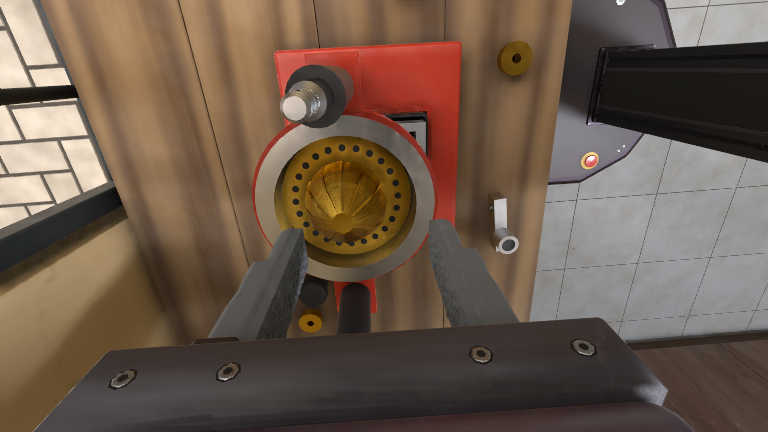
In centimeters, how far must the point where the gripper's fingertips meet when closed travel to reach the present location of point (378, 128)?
6.6

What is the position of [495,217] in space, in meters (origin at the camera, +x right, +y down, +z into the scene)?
(0.125, 0.002, 0.377)

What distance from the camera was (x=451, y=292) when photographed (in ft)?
0.38

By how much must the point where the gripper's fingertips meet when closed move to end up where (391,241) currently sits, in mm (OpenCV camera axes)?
(13, 5, 69)

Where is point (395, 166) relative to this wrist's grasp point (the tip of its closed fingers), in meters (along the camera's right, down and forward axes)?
(0.015, -0.044, 0.048)

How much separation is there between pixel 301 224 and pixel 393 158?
0.07m

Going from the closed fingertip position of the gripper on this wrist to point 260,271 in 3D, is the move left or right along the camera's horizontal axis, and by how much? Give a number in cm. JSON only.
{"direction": "left", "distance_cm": 3.7}

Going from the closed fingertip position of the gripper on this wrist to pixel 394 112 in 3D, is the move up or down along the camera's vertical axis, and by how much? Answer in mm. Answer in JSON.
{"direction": "up", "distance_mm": 111}

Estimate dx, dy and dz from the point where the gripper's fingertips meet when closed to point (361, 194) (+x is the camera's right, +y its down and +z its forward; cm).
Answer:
(-0.5, -2.5, 2.5)

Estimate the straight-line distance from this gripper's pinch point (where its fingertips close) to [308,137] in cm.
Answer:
7.0

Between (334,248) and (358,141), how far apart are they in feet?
0.25

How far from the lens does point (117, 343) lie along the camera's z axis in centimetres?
35.5

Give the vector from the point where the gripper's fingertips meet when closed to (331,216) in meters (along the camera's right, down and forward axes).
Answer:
(-0.020, -0.012, 0.020)

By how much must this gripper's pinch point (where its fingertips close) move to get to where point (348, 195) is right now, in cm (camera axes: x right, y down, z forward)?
(-1.2, -2.4, 2.2)

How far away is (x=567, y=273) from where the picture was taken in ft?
4.53

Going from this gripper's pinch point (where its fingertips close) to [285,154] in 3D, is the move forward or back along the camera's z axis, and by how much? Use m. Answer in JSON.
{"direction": "forward", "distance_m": 0.028}

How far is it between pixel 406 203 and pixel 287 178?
0.08 meters

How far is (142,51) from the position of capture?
316 mm

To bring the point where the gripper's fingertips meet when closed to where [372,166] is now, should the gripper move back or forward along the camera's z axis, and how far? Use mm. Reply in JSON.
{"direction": "forward", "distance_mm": 48}

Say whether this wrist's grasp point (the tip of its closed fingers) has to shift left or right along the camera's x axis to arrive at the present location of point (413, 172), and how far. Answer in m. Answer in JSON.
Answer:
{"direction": "right", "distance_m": 0.025}
